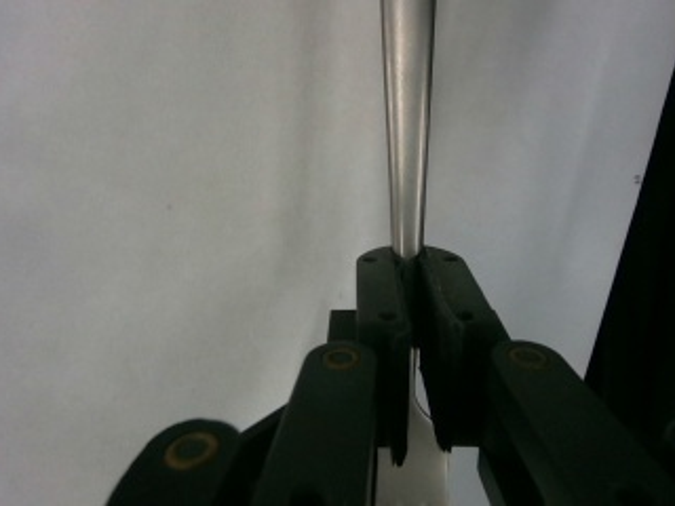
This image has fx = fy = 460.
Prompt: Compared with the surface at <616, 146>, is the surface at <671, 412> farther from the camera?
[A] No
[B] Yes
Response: B

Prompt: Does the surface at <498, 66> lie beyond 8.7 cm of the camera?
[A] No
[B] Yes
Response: B

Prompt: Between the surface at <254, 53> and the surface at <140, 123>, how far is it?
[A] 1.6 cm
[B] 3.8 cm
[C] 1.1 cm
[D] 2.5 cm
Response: B

